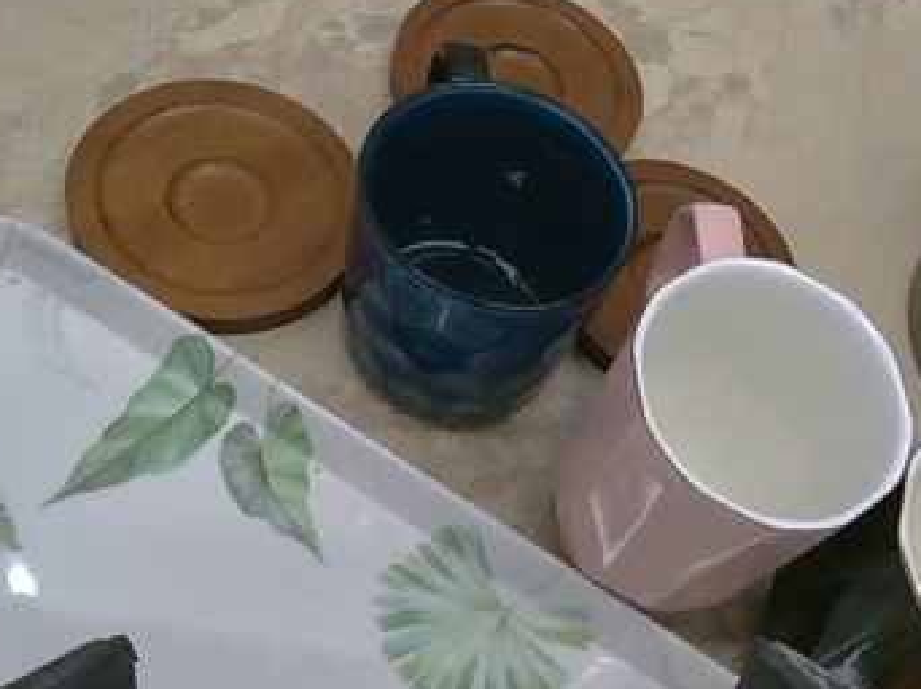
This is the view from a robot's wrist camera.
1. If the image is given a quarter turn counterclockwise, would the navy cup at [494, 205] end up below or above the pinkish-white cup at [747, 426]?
below
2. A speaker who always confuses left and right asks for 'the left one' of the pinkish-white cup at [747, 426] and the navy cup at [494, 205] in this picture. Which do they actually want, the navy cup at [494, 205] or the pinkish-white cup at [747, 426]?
the pinkish-white cup
